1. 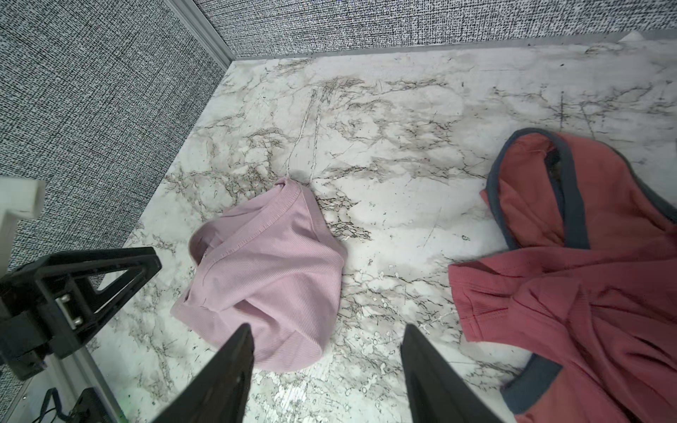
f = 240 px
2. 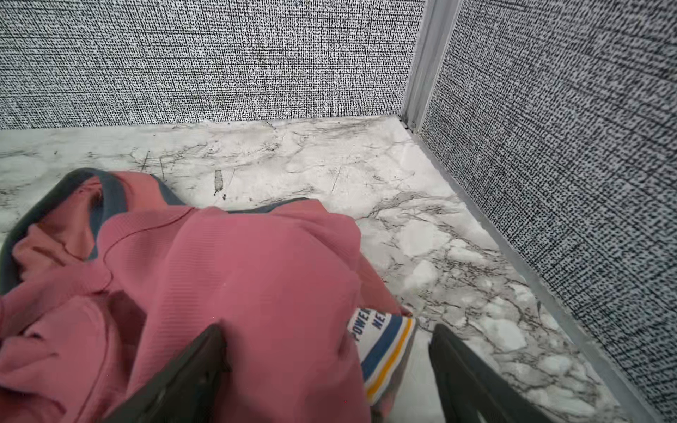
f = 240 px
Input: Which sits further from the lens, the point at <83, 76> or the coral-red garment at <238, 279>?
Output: point at <83, 76>
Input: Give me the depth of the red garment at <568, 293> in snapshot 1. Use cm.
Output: 18.0
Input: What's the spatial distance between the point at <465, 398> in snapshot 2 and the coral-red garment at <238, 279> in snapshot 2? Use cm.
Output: 9.0
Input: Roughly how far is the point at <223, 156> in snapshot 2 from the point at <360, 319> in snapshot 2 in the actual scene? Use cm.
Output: 27.5
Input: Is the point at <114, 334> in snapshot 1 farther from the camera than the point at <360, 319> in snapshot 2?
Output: Yes.
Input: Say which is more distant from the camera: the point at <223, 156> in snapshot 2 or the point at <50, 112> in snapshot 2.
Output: point at <50, 112> in snapshot 2
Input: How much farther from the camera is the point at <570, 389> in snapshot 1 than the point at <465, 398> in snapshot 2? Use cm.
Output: 12.1
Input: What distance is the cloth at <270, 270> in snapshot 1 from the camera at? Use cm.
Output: 29.5
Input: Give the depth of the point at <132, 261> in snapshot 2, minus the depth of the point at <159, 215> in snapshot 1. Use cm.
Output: -40.1
